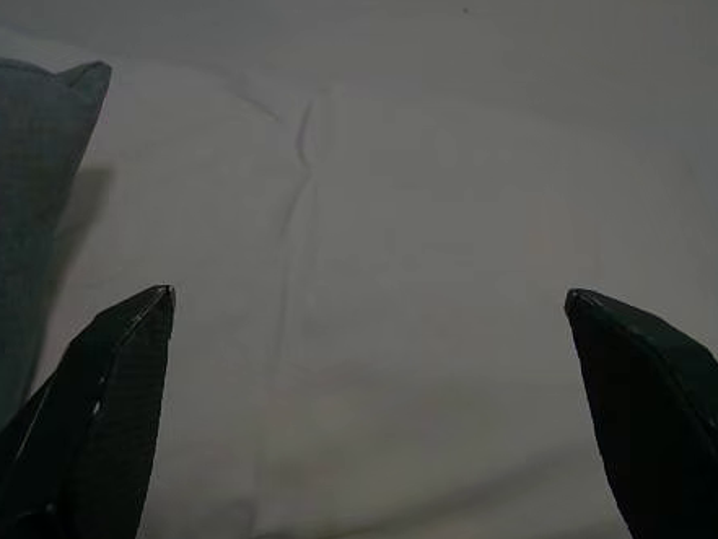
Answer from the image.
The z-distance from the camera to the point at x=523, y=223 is 17.1 inches.
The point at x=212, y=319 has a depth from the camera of 13.7 inches.
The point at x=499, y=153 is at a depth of 19.3 inches.
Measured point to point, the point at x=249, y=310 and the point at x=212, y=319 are 0.8 inches apart.
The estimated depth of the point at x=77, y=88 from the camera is 12.5 inches.
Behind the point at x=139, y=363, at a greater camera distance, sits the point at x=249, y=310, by 10.3 inches.
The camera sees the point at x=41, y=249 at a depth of 11.9 inches.
